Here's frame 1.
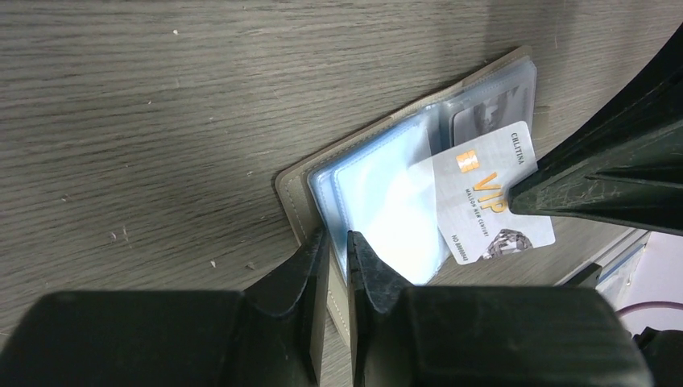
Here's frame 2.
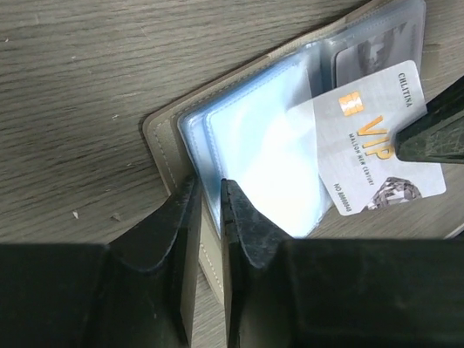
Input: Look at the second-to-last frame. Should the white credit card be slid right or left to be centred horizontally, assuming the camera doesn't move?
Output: left
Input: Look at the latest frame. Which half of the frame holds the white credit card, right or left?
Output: right
